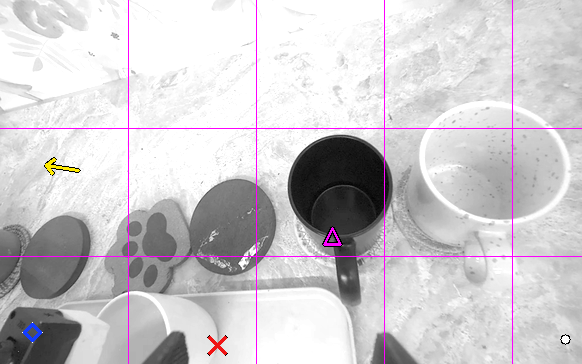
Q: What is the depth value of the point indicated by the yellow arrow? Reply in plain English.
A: The camera is 48.3 cm from the point indicated by the yellow arrow.
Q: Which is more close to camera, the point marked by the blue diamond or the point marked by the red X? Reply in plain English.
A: I'd say the point marked by the blue diamond.
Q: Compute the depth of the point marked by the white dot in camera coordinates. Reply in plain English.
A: 23.5 cm.
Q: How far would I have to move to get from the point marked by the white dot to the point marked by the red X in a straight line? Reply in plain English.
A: Close to 31.9 cm.
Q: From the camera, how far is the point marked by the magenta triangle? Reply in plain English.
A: Maybe 21.1 cm.
